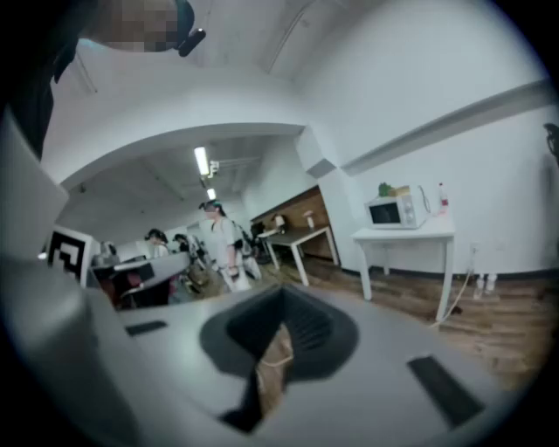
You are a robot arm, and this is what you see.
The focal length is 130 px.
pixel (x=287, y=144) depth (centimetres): 223
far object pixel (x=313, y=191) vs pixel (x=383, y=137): pixel (x=313, y=191)
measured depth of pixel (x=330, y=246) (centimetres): 217
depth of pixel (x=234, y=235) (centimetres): 139
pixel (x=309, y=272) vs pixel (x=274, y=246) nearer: pixel (x=309, y=272)
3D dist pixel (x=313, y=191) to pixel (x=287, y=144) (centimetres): 101
